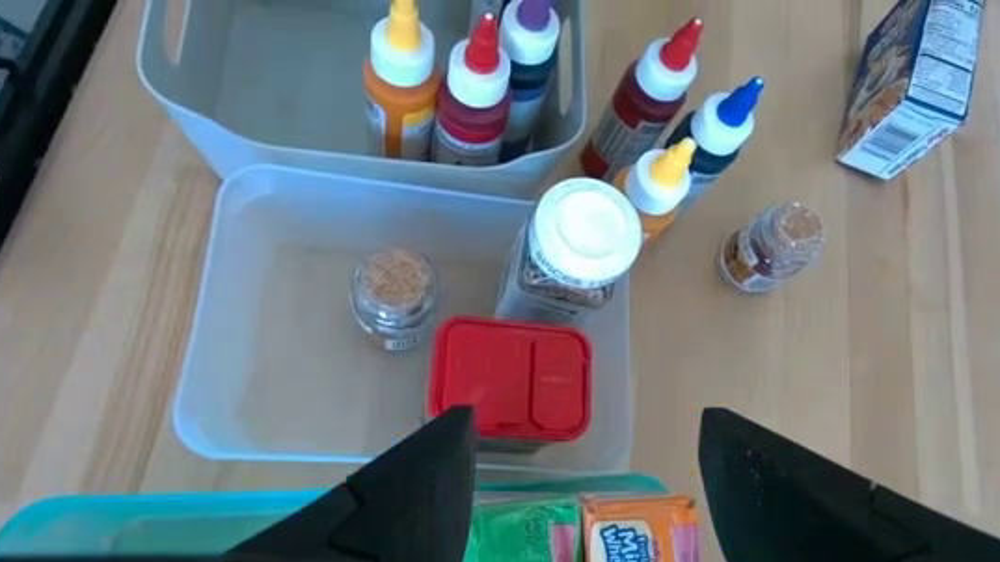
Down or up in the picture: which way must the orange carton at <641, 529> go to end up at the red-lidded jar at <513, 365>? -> Up.
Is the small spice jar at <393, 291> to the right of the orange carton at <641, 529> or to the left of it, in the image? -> Left.
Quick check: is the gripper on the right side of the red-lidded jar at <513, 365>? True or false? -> True.
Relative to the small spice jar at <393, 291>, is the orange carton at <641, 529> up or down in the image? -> Down.
